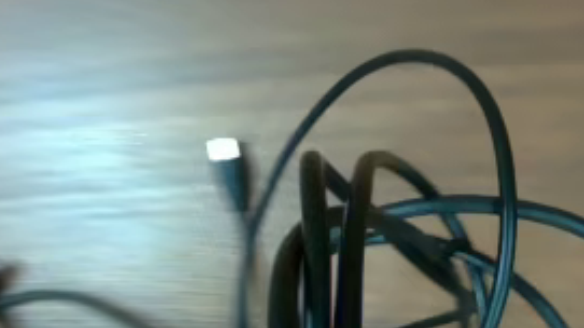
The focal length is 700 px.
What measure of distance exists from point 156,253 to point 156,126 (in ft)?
0.173

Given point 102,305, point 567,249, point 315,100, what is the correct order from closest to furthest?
point 567,249
point 315,100
point 102,305

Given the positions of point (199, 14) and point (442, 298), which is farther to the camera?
point (199, 14)

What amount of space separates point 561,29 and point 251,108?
11.9 cm

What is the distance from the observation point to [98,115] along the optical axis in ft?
1.004

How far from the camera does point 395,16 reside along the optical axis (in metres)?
0.266

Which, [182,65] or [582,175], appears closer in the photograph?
[582,175]

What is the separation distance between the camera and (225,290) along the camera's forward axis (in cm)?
27.6

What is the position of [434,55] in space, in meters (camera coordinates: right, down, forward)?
(0.053, -0.040, 0.260)

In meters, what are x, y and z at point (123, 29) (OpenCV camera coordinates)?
(-0.071, -0.057, 0.307)

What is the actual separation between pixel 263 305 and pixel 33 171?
0.123 metres

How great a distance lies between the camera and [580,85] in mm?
240

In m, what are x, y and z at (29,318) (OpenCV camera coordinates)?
(-0.115, 0.068, 0.306)

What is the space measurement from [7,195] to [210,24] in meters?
0.120

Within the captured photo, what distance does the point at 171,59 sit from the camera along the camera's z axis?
297 mm

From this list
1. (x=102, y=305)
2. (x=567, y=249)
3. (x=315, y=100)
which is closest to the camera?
(x=567, y=249)

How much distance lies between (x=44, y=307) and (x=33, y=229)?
0.113 ft

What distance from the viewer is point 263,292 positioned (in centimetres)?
27.1

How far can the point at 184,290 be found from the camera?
0.283 metres

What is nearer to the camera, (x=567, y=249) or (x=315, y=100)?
(x=567, y=249)

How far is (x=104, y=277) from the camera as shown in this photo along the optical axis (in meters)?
0.296

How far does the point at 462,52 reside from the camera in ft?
0.840

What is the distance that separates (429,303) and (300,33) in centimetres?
11.5
